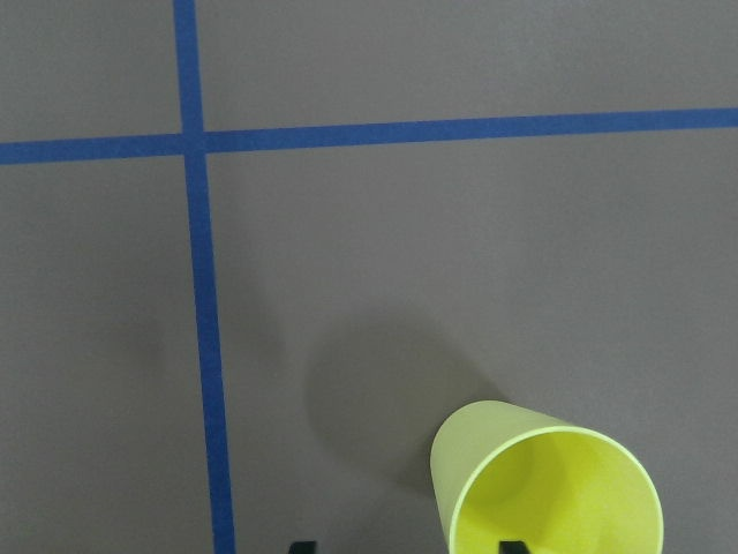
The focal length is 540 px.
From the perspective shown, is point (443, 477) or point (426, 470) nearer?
point (443, 477)

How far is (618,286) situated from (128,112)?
24.8 cm

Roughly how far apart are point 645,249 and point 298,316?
17.5 centimetres

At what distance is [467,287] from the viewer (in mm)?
260

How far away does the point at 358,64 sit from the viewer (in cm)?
25.5

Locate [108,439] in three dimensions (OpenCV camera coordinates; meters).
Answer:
(-0.120, 0.073, 0.247)

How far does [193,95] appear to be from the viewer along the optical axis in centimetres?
24.8

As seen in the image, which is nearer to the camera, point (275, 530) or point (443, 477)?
point (443, 477)

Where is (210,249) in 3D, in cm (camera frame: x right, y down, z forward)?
(-7.4, -1.4, 24.9)

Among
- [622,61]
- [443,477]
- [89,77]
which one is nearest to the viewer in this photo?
[443,477]

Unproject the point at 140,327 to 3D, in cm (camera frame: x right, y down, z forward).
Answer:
(-10.6, 2.2, 24.7)

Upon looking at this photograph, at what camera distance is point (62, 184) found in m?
0.243

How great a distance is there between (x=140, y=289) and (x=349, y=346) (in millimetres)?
101

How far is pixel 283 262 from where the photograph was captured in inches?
9.94

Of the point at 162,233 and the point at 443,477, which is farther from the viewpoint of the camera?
the point at 162,233

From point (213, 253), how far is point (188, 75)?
0.083 m

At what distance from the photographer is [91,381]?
0.246 m

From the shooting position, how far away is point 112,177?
0.804 feet

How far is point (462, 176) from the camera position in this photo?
25.9 cm

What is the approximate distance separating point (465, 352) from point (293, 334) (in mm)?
83

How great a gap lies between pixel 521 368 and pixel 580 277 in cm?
5.4

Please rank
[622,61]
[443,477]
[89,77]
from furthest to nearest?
[622,61] > [89,77] > [443,477]

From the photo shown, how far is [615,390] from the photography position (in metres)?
0.267
